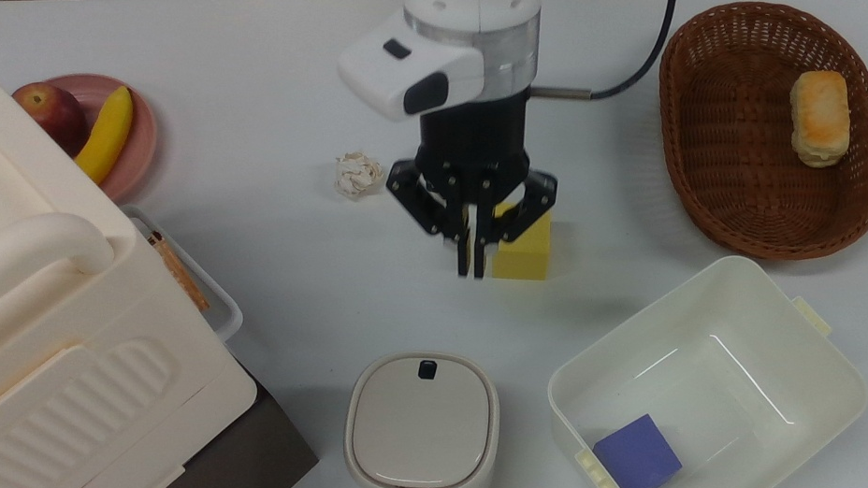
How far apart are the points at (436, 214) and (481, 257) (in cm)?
4.9
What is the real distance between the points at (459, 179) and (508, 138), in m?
0.06
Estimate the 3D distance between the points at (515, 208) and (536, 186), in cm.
3.7
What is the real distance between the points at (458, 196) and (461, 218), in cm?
2.2
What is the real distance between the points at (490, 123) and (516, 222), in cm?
10.1
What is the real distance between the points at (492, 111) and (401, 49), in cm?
7.2
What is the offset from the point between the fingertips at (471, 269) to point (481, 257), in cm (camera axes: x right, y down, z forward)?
0.9, -0.9, -2.5
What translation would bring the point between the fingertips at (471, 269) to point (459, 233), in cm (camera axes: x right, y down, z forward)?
-0.7, -2.7, -4.1
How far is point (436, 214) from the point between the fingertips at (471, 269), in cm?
6.1
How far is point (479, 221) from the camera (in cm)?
63.1
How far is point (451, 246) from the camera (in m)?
0.67
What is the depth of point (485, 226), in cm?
64.1
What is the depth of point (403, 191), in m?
0.63
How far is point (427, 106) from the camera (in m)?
0.51
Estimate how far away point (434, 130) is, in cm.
56.3
